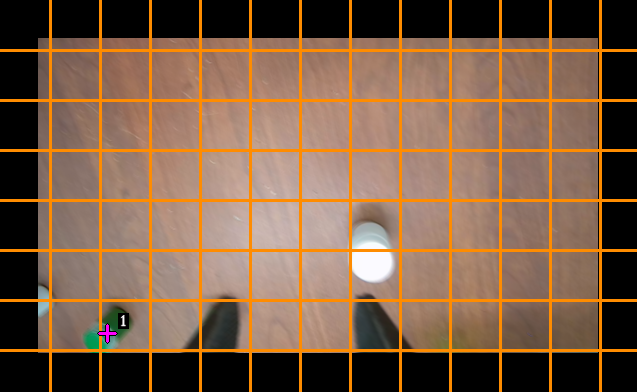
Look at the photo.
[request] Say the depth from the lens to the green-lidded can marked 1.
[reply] About 11.6 inches.
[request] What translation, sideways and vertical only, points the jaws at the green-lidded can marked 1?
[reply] Move 8.6 inches left and 8.0 inches down to align with the green-lidded can marked 1.
